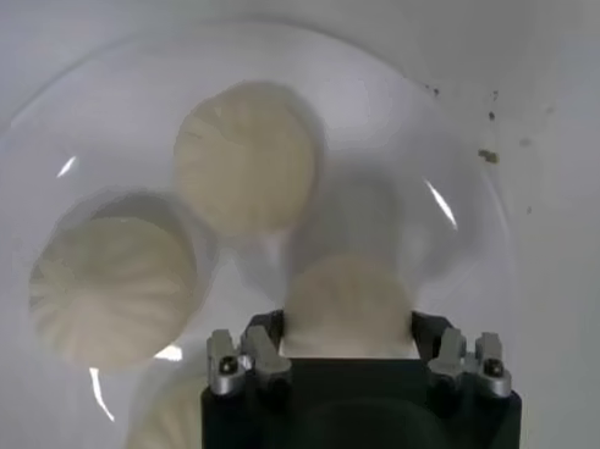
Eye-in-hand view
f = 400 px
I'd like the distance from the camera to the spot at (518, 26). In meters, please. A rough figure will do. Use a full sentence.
Relative to the camera, the spot at (518, 26) sits at a depth of 0.28 meters.

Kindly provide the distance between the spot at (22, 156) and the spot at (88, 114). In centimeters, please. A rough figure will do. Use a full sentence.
Taking depth into account, the spot at (22, 156) and the spot at (88, 114) are 4 centimeters apart.

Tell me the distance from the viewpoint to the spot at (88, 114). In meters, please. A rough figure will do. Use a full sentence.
The camera sees the spot at (88, 114) at a depth of 0.23 meters.

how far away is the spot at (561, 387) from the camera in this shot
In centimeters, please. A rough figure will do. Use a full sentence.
Along the camera's viewing axis, the spot at (561, 387) is 26 centimeters out.

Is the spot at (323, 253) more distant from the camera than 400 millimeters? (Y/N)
N

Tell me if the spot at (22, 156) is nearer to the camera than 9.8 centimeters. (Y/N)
N

